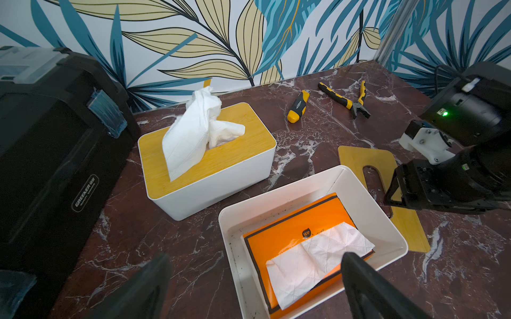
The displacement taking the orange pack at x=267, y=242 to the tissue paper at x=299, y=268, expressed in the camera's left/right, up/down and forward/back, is 4 cm to the right, 2 cm down and 2 cm back.
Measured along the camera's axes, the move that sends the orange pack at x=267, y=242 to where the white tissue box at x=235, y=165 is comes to 5 cm to the left, 9 cm up and 5 cm forward.
